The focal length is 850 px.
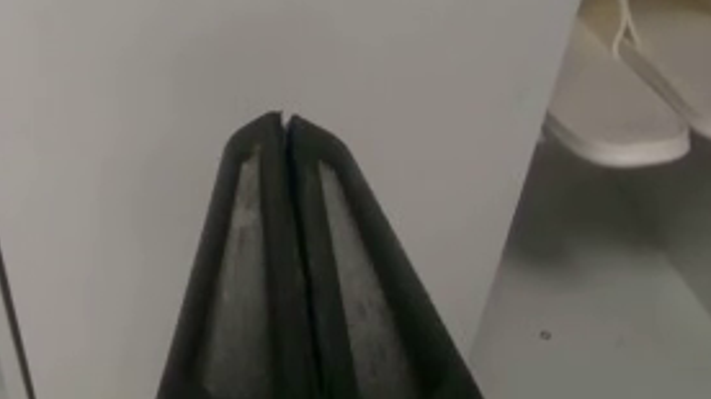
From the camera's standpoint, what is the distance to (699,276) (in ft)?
2.240

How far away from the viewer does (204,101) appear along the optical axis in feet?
1.013

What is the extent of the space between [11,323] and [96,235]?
0.206ft

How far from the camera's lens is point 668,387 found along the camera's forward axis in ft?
2.075

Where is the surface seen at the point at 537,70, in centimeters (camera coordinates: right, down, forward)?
(7.1, -5.2, 35.2)

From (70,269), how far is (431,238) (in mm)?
164

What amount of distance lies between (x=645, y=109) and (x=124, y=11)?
305 mm

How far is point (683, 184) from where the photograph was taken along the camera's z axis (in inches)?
27.19

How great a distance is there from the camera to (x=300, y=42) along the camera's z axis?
0.306 m

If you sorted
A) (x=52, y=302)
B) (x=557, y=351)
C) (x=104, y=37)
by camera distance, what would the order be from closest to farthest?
(x=104, y=37) → (x=52, y=302) → (x=557, y=351)

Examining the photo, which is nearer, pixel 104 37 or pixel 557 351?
pixel 104 37

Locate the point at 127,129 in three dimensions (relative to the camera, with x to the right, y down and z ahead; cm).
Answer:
(-8.5, -2.6, 30.5)

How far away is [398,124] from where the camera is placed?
1.140 feet

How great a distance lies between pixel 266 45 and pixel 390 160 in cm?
8.3

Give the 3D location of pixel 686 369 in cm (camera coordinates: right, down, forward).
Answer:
(22.9, 12.0, 64.4)

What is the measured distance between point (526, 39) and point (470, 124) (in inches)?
1.64

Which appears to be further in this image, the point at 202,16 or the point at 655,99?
the point at 655,99

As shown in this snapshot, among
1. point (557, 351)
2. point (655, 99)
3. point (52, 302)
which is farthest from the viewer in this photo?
point (557, 351)

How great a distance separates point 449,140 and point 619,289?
37.3 cm

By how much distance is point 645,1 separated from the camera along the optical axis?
0.542 metres

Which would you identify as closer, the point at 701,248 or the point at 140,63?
the point at 140,63

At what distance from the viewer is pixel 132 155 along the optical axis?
1.032ft

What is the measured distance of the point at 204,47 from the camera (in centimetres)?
29.3
